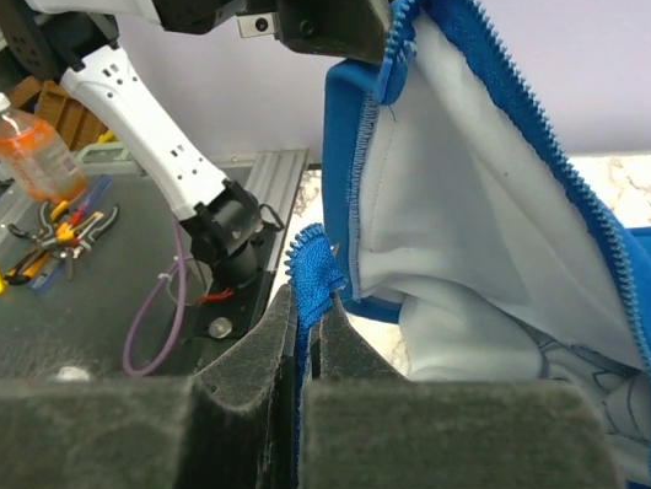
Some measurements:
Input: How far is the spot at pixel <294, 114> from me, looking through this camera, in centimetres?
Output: 80.4 centimetres
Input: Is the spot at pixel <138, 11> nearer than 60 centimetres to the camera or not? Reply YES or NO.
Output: YES
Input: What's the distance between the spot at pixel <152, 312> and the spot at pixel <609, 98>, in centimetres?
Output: 72.3 centimetres
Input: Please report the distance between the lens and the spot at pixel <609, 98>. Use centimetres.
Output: 69.4 centimetres
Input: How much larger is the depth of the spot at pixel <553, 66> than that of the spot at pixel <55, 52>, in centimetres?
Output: 22.4 centimetres
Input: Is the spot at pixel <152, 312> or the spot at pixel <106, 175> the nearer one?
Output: the spot at pixel <152, 312>
